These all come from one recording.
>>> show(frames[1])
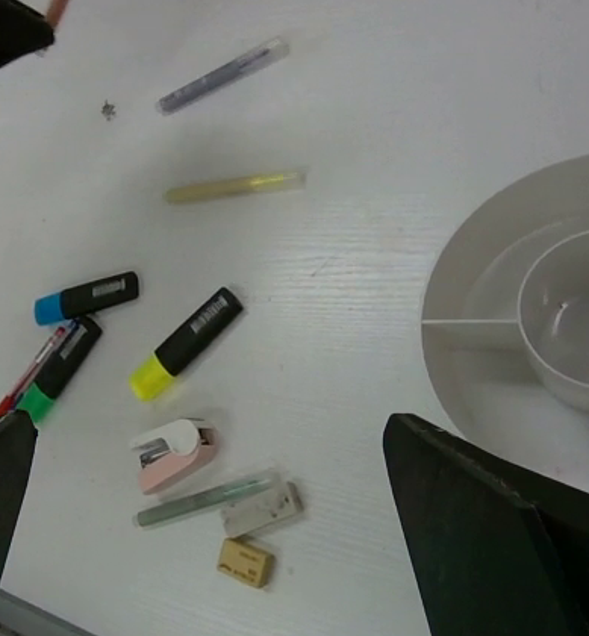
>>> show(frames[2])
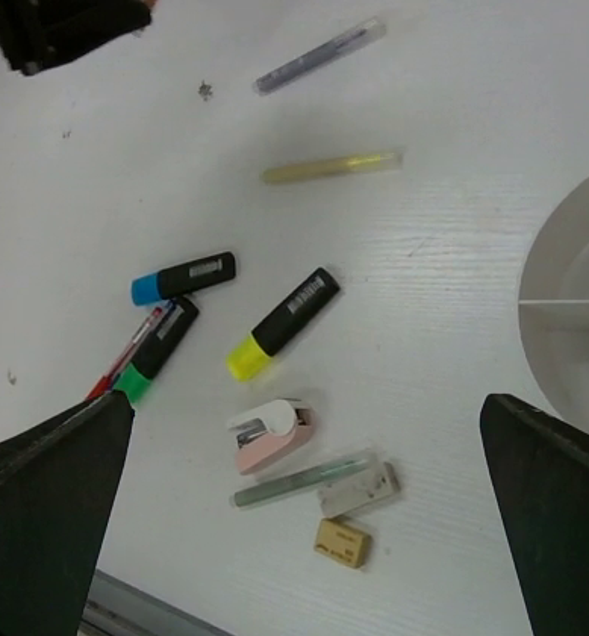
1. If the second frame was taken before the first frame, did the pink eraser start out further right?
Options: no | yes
yes
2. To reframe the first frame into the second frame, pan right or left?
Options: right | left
left
